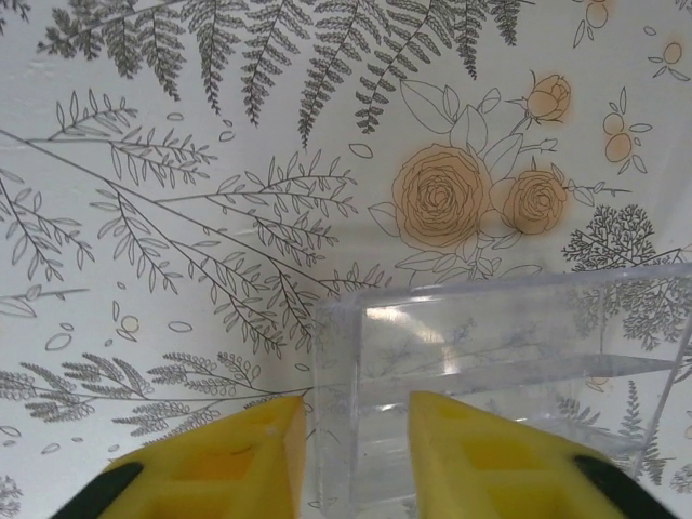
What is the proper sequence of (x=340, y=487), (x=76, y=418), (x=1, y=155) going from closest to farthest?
1. (x=1, y=155)
2. (x=76, y=418)
3. (x=340, y=487)

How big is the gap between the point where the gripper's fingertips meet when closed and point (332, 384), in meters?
0.072

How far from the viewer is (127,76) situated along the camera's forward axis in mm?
131

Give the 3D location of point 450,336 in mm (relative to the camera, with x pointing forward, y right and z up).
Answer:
(169, 40, -31)

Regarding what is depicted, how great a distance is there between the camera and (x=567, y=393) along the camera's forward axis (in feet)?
0.632

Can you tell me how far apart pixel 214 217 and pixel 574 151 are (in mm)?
143

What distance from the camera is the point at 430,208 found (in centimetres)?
16.1

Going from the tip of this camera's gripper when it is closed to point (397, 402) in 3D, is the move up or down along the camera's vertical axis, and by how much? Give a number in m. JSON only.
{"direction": "down", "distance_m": 0.022}

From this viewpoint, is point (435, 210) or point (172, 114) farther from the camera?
point (435, 210)

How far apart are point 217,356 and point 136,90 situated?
94mm

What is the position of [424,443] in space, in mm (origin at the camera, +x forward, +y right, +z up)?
(76, 13, -33)

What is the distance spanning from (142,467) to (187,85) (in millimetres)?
115

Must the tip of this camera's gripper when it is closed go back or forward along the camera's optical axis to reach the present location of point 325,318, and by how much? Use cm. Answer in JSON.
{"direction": "forward", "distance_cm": 6.6}

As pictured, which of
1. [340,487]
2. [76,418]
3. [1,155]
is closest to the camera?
[1,155]

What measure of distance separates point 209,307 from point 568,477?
124mm

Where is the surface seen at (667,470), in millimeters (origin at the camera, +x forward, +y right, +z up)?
(217, 166, -110)

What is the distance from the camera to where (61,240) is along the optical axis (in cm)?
13.6

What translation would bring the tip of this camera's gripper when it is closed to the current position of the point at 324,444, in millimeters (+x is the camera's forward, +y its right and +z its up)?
(76, -12, -40)

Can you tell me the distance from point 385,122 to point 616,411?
0.577 ft

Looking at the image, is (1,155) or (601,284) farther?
(601,284)

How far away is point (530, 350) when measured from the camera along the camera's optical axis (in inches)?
7.13

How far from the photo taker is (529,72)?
0.520 ft

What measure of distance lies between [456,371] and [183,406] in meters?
0.108

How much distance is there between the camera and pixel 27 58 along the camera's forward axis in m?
0.125

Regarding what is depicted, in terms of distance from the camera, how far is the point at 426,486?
7.6 cm

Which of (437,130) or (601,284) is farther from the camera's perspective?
(601,284)

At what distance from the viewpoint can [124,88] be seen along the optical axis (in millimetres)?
132
